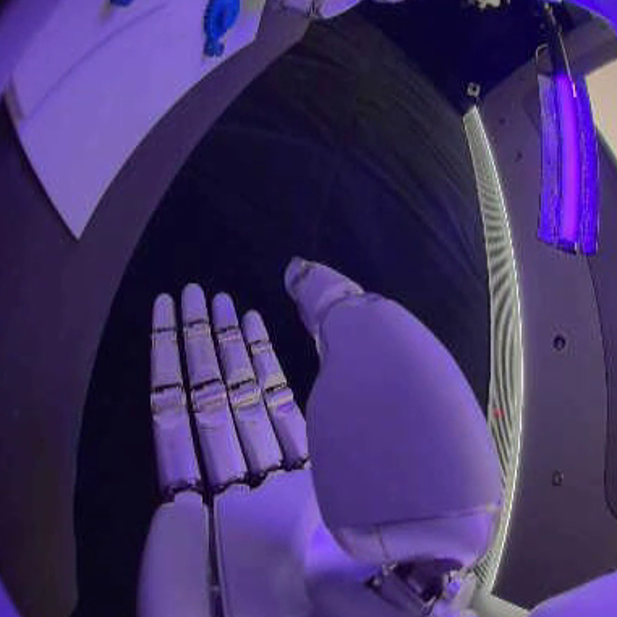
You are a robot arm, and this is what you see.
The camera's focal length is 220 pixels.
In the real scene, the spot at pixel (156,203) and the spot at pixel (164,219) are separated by 1 inch, point to point.
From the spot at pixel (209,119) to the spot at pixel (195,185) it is 5 inches.
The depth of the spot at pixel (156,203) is 10 inches.
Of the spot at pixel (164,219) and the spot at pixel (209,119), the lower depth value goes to the spot at pixel (164,219).
